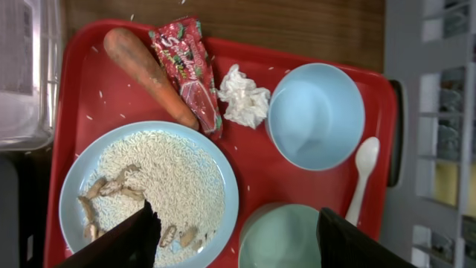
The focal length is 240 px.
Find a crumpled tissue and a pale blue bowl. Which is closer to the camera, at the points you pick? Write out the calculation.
Crumpled tissue: pixel (244, 97), depth ≈ 25.9 cm
Pale blue bowl: pixel (316, 116), depth ≈ 31.4 cm
Depths: 25.9 < 31.4
Closer: crumpled tissue
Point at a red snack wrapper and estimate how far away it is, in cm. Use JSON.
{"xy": [190, 74], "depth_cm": 26.5}
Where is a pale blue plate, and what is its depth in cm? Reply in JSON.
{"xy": [71, 193], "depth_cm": 24.6}
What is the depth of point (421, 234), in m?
0.298
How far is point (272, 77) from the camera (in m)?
0.299
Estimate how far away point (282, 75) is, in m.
0.302
